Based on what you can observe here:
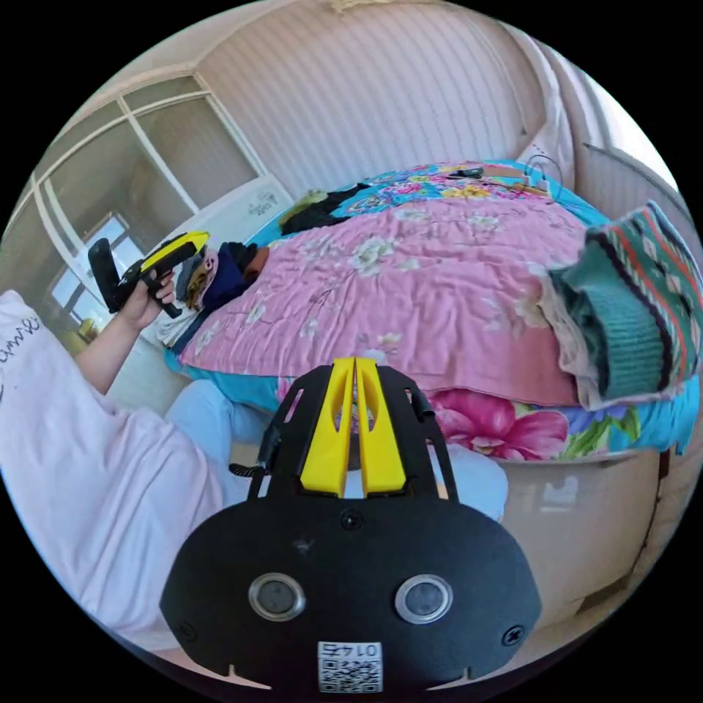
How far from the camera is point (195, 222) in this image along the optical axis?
1.062 m

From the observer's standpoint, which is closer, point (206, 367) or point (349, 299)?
point (349, 299)

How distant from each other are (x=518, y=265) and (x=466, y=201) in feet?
1.648

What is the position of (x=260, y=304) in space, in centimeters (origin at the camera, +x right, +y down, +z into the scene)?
(-30.7, -18.4, 65.8)

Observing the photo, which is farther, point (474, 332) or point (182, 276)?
point (182, 276)

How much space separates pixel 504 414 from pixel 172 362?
133.9cm

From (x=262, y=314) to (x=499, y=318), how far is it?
0.626 meters

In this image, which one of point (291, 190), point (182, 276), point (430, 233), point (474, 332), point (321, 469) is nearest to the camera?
point (321, 469)

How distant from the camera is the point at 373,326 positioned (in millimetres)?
399

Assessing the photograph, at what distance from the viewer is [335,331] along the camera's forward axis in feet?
1.424

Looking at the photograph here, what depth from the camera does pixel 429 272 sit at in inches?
16.45

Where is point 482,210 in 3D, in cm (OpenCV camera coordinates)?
(46.4, -51.0, 51.4)

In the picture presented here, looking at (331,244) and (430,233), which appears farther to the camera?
(331,244)

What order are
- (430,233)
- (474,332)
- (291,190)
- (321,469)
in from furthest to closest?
(291,190) > (430,233) > (474,332) > (321,469)

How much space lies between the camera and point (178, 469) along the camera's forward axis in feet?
0.886

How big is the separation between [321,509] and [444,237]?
2.106 feet

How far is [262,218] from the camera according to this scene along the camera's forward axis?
1508 mm

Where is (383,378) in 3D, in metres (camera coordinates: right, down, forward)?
(0.017, 0.011, 0.101)

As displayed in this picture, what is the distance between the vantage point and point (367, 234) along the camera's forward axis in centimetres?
65.3

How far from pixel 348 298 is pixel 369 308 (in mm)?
78

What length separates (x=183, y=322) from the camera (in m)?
0.807

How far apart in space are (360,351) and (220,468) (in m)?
0.400

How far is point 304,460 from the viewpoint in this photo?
66mm
